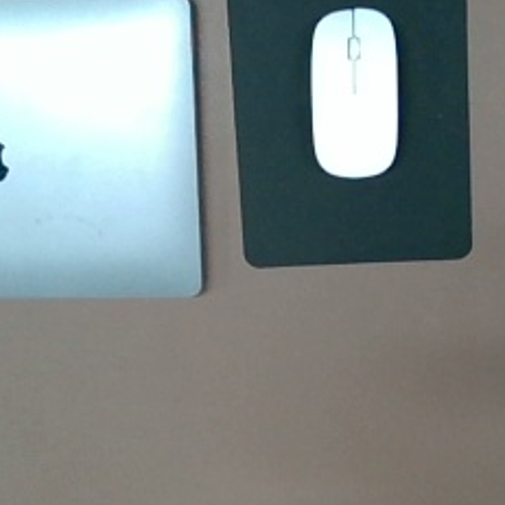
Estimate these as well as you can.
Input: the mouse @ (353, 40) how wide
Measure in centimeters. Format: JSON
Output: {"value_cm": 6.0}
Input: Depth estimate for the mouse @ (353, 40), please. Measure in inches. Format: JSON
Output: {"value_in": 22.7}
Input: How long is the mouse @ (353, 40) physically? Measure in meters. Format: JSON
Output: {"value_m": 0.115}
